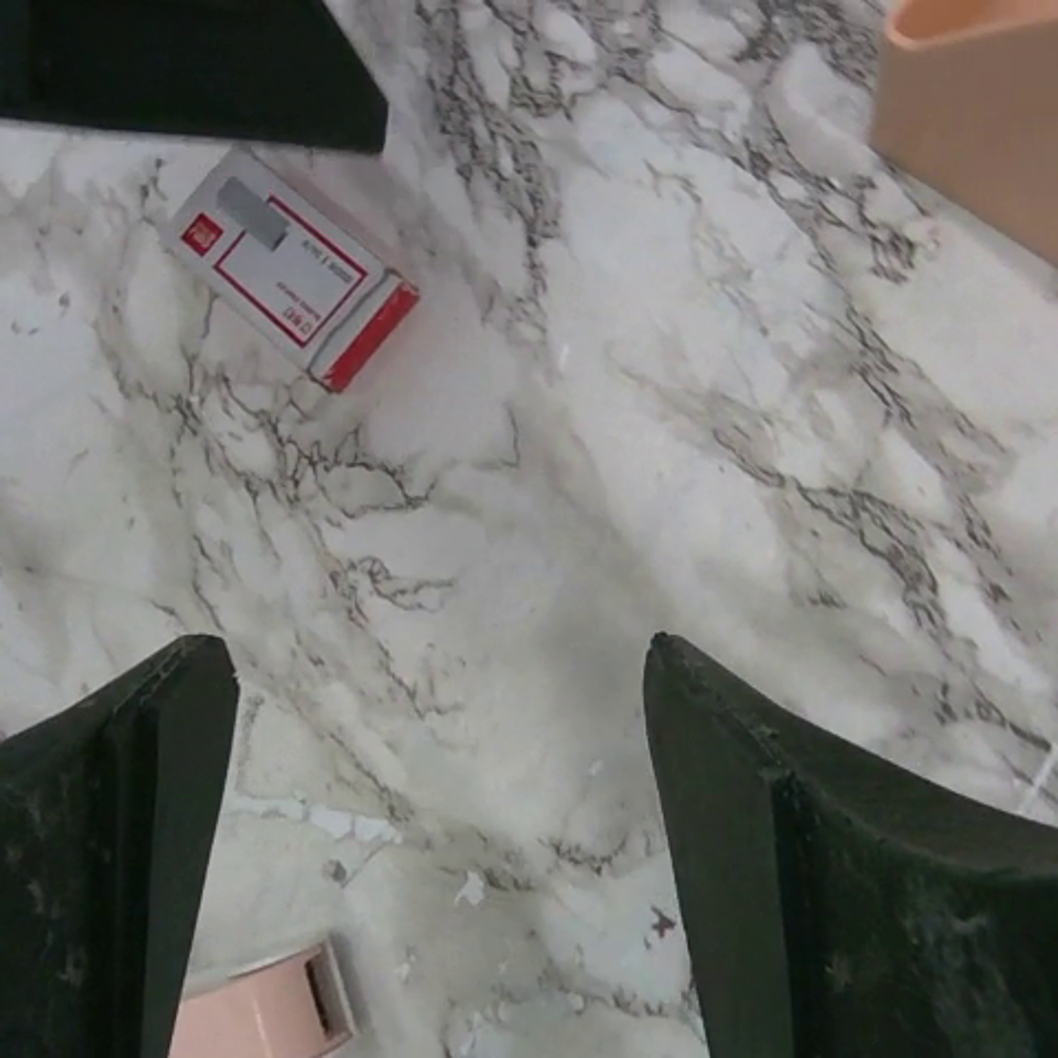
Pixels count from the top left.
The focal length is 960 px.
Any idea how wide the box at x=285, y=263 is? roughly 36mm
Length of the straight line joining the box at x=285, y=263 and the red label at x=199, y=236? roughly 31mm
